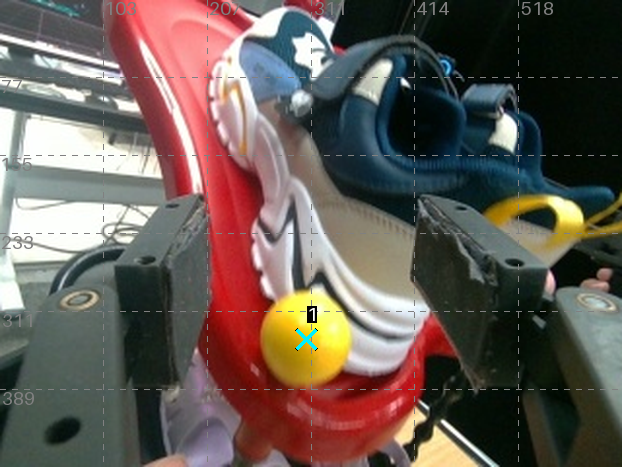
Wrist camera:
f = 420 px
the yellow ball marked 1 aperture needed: 3.2 centimeters
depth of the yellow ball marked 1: 14.5 centimeters
